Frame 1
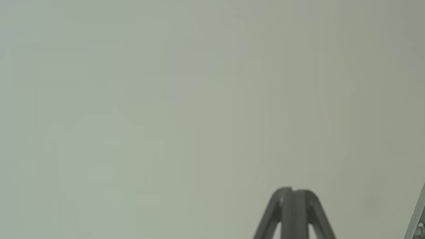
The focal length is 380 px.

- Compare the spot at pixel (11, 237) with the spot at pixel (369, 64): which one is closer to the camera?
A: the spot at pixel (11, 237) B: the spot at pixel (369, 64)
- B
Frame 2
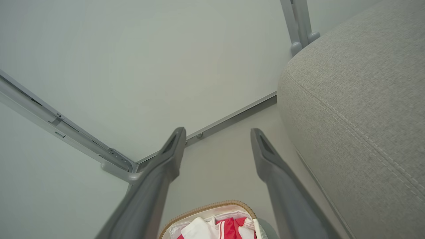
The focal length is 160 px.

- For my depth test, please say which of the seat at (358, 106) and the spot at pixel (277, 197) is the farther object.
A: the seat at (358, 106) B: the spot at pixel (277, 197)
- A
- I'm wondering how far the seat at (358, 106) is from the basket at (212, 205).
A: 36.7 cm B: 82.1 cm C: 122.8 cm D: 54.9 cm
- A
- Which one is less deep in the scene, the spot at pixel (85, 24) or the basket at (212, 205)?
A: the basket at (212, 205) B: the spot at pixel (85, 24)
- A
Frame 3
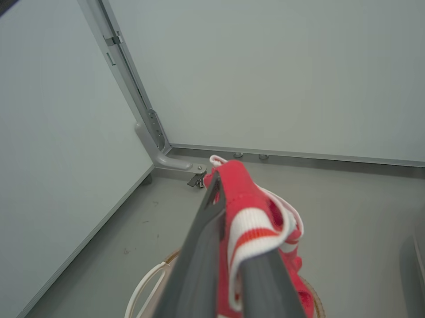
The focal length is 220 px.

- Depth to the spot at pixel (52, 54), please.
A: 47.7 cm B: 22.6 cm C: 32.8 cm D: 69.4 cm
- A
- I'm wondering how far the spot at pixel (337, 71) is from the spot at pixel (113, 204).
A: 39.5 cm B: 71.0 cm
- B
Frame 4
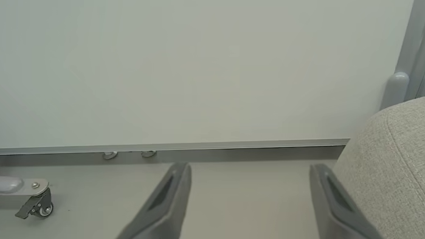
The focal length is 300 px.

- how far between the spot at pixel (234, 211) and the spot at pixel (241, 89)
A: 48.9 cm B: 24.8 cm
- B
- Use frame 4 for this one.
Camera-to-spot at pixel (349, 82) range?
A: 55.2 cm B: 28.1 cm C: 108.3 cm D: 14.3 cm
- A
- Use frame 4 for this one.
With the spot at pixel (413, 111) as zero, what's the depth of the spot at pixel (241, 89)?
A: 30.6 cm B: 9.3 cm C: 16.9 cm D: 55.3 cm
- A
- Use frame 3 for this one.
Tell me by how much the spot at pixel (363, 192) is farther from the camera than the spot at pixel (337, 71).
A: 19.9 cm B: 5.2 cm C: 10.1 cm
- C
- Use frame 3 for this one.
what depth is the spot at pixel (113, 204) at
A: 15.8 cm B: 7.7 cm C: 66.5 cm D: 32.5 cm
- C
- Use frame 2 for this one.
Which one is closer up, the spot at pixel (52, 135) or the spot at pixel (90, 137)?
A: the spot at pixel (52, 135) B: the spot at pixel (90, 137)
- A
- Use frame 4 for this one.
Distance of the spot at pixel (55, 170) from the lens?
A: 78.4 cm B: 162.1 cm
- A
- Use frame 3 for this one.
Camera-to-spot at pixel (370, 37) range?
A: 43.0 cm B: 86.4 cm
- A
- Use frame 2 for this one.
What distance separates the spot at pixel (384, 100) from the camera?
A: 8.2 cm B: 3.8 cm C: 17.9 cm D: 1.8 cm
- C
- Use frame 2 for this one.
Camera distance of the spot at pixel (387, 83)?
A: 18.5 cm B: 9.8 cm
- A
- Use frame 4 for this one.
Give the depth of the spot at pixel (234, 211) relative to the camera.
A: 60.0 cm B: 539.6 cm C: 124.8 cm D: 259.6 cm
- A
